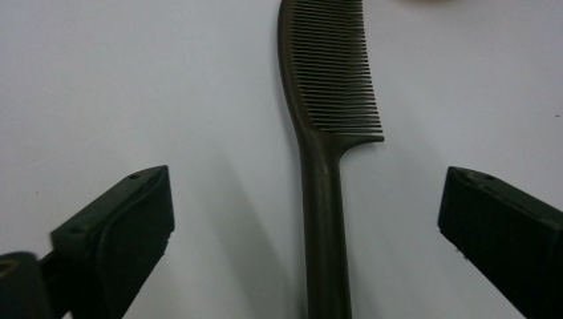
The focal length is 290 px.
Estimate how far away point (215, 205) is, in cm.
14.1
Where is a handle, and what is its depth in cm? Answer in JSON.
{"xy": [325, 238], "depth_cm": 13.0}
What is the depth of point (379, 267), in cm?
14.1
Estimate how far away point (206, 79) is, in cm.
15.5
